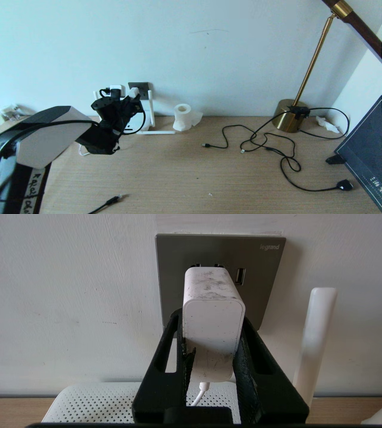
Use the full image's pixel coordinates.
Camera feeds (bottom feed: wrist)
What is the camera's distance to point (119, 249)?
0.455 ft

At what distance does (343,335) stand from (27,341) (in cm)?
31.4

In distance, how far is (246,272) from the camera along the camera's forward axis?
0.14 m

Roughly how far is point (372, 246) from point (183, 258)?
0.481ft

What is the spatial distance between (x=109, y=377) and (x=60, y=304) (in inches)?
3.77

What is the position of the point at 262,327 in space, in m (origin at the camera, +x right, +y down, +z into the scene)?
(0.068, 0.005, 0.184)

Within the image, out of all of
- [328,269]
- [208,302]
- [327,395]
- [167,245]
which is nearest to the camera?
[208,302]

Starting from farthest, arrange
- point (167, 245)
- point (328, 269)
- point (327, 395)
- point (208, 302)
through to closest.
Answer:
1. point (327, 395)
2. point (328, 269)
3. point (167, 245)
4. point (208, 302)

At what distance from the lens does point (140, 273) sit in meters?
0.15

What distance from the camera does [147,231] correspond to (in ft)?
0.43

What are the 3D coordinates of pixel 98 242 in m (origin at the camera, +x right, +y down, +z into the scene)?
(-0.066, -0.057, 0.136)

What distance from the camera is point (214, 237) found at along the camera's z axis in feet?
0.41

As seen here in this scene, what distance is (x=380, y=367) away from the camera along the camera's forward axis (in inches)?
8.84

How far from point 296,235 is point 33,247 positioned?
7.48 inches

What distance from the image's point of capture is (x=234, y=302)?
0.09 m

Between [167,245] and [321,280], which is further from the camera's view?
[321,280]

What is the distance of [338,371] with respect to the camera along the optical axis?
225 mm

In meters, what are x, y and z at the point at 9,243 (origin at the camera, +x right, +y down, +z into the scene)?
(-0.128, -0.056, 0.135)

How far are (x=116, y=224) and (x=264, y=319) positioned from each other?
0.471 ft

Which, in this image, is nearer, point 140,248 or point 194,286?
point 194,286

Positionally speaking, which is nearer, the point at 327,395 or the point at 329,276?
the point at 329,276

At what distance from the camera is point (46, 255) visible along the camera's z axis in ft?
0.46

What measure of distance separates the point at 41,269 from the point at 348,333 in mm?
283
